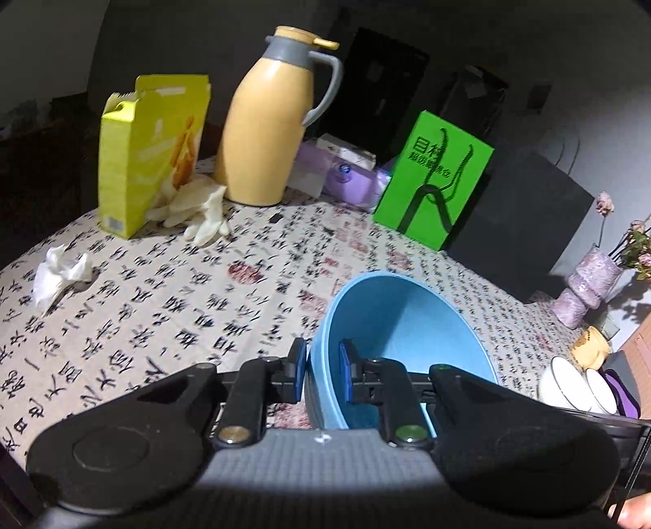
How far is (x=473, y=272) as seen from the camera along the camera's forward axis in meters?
0.694

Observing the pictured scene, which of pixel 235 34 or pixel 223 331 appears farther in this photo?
pixel 235 34

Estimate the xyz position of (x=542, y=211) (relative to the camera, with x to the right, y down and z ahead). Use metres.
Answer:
(0.521, -0.143, 0.577)

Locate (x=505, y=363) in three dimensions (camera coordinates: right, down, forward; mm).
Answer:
(308, 157, 435)

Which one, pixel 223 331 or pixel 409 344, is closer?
pixel 409 344

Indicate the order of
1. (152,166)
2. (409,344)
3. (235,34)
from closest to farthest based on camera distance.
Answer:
1. (409,344)
2. (152,166)
3. (235,34)

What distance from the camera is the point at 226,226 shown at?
1.416ft

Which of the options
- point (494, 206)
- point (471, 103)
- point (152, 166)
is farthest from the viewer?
point (471, 103)

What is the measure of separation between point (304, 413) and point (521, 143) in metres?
2.712

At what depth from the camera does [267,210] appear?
1.790ft

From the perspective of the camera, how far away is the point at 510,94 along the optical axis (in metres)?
2.352

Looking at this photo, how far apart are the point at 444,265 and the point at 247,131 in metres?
0.498

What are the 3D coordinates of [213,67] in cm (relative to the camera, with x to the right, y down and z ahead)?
(-107.7, -198.7, 233.3)

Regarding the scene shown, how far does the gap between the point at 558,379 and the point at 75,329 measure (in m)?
0.693

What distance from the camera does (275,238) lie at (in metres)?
0.477

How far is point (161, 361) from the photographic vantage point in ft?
0.790

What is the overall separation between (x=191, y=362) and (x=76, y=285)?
0.538ft

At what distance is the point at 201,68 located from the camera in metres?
2.327

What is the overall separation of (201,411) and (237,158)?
1.590 ft

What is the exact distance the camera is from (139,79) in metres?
0.232

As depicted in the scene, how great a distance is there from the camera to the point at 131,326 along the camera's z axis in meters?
0.253

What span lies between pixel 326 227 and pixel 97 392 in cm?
47.7
